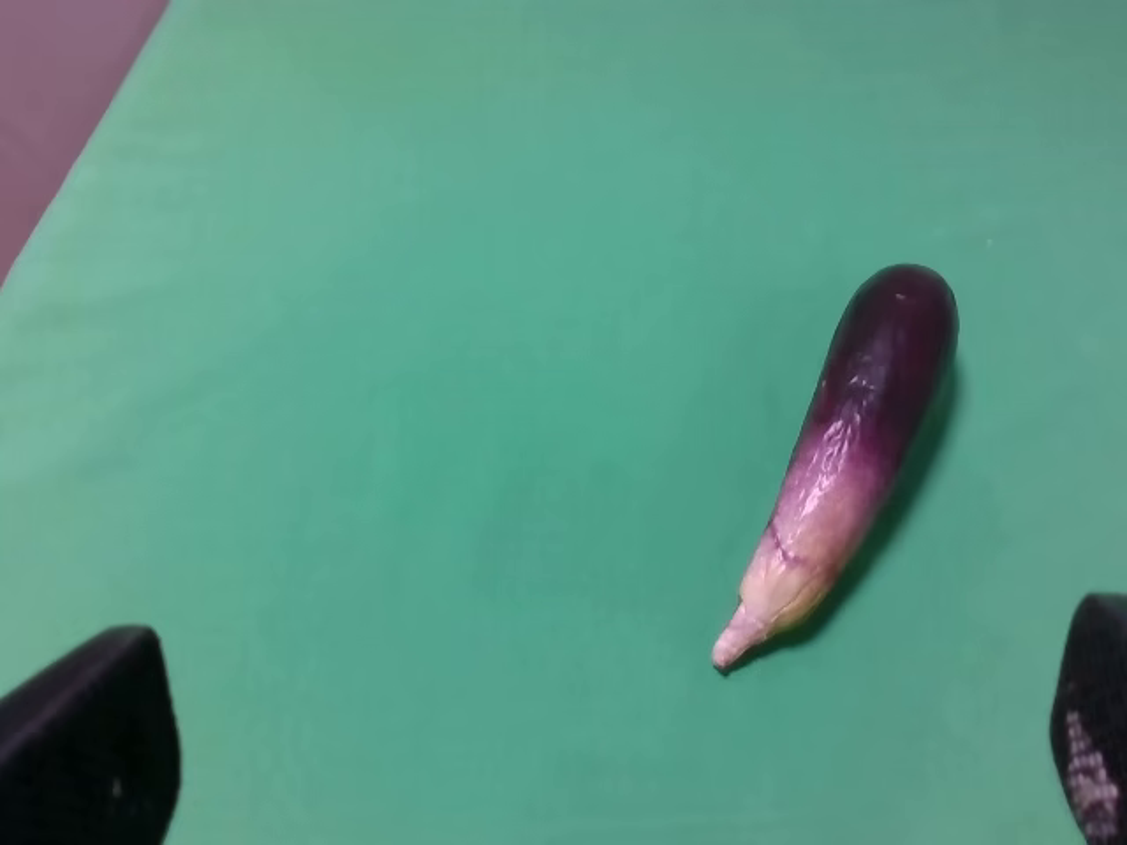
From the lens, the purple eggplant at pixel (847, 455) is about 357 millimetres away.
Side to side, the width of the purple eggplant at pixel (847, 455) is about 34 millimetres.
